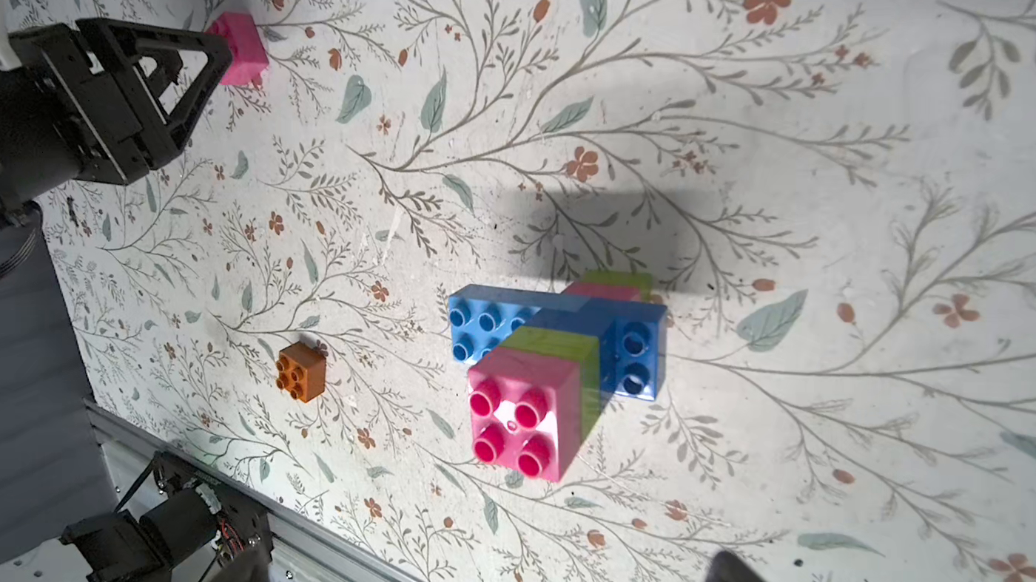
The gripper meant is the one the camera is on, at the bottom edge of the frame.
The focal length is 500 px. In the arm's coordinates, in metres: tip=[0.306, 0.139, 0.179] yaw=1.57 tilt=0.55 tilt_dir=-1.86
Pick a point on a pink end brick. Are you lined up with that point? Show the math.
Pink end brick: pixel (524, 401)
Where the gripper would land: (648, 352)
Error right in the image: about -0.021 m
Error up in the image: about 0.004 m
Image right, in the arm's axes = (cos(yaw), sin(yaw)) = (cos(1.57), sin(1.57)) = (0.001, 1.000)
Image up, in the arm's axes = (-sin(yaw), cos(yaw)) = (-1.000, 0.001)
Move = error right * image right + error up * image up = -0.021 * (0.001, 1.000) + 0.004 * (-1.000, 0.001) = (-0.004, -0.021) m
Target = tip + move = (0.306, 0.139) + (-0.004, -0.021) = (0.302, 0.118) m
Distance to move = sqrt((-0.004)^2 + (-0.021)^2) = 0.021 m
Lined up (within 0.02 m)? 0.021 >= 0.02, so no
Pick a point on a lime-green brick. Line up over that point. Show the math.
Lime-green brick: pixel (627, 277)
Where the gripper would land: (648, 352)
Error right in the image: about -0.025 m
Error up in the image: about 0.010 m
Image right, in the arm's axes = (cos(yaw), sin(yaw)) = (cos(1.57), sin(1.57)) = (0.001, 1.000)
Image up, in the arm's axes = (-sin(yaw), cos(yaw)) = (-1.000, 0.001)
Move = error right * image right + error up * image up = -0.025 * (0.001, 1.000) + 0.010 * (-1.000, 0.001) = (-0.010, -0.025) m
Target = tip + move = (0.306, 0.139) + (-0.010, -0.025) = (0.296, 0.114) m
Distance to move = sqrt((-0.010)^2 + (-0.025)^2) = 0.027 m
Already lined up (within 0.02 m)? 0.027 >= 0.02, so no
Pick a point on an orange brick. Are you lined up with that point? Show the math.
Orange brick: pixel (302, 361)
Where the gripper would land: (648, 352)
Error right in the image: about -0.264 m
Error up in the image: about -0.086 m
Image right, in the arm's axes = (cos(yaw), sin(yaw)) = (cos(1.57), sin(1.57)) = (0.001, 1.000)
Image up, in the arm's axes = (-sin(yaw), cos(yaw)) = (-1.000, 0.001)
Move = error right * image right + error up * image up = -0.264 * (0.001, 1.000) + (-0.086) * (-1.000, 0.001) = (0.086, -0.264) m
Target = tip + move = (0.306, 0.139) + (0.086, -0.264) = (0.392, -0.125) m
Distance to move = sqrt(0.086^2 + (-0.264)^2) = 0.278 m
Lined up (within 0.02 m)? 0.278 >= 0.02, so no
